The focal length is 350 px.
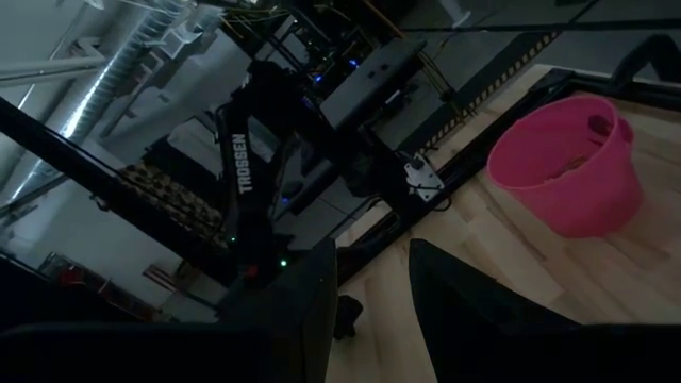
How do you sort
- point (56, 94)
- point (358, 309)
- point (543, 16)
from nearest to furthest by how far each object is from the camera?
point (358, 309) < point (543, 16) < point (56, 94)

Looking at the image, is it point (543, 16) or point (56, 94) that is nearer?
point (543, 16)

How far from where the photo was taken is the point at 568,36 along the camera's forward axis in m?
2.356

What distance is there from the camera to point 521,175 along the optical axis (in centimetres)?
46.3

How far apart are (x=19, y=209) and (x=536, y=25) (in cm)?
603.1

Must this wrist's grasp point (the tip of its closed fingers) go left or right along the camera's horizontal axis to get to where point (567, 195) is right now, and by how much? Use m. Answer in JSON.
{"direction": "right", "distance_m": 0.226}

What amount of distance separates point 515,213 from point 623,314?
0.206m

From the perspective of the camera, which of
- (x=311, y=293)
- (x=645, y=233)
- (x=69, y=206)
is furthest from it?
(x=69, y=206)

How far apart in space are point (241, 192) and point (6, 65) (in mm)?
4027

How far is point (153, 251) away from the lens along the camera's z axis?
184.93 inches

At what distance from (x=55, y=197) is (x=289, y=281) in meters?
5.595

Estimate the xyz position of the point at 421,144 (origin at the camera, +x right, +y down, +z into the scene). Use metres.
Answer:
(0.622, -0.390, 2.748)

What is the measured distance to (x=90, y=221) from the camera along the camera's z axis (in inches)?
175.60

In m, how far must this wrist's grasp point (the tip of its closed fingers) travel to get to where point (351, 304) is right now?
0.434

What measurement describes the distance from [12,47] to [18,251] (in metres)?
2.598

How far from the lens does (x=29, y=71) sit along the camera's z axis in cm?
327.2

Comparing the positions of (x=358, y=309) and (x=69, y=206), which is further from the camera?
(x=69, y=206)

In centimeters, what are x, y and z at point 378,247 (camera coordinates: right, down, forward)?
(7.2, 11.2, 71.9)

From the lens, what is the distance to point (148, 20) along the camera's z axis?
4.090 m

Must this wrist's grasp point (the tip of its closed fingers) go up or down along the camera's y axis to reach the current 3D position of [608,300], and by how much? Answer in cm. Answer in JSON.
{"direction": "down", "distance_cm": 9.1}

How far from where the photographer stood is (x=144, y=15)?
3.998 m

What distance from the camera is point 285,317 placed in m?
0.059

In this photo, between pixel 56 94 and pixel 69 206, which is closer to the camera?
pixel 56 94

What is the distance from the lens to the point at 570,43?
2295 millimetres

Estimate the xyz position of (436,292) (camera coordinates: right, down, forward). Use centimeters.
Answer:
(2.3, 2.4, 8.5)

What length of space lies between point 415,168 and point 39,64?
13.756 ft

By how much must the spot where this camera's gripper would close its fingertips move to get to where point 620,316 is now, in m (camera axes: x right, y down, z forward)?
(0.259, 0.101, 0.223)
